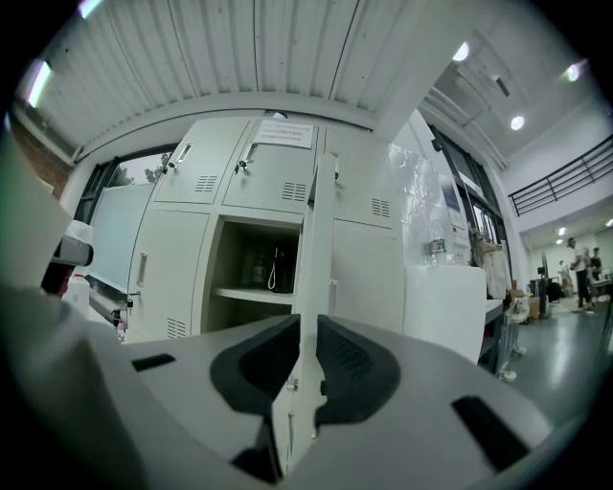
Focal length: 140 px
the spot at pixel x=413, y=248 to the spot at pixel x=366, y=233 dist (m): 0.275
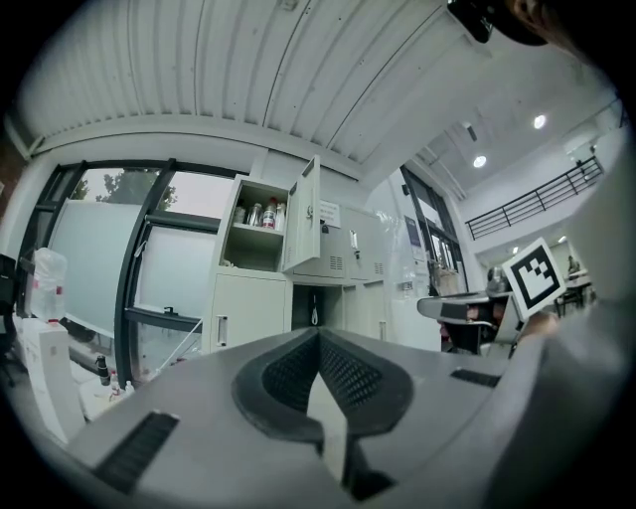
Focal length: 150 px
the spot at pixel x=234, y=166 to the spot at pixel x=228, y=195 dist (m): 0.354
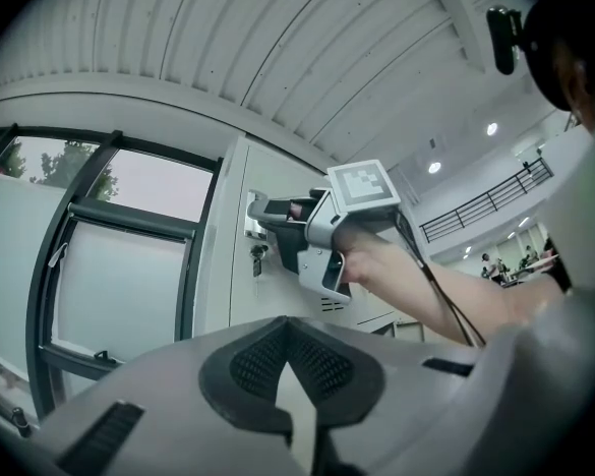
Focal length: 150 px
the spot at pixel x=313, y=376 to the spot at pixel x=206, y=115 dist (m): 1.461
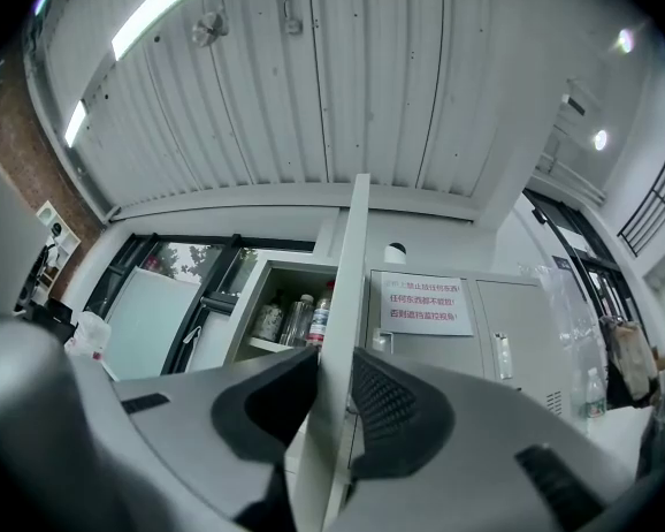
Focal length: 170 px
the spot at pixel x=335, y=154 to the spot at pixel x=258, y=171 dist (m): 0.727
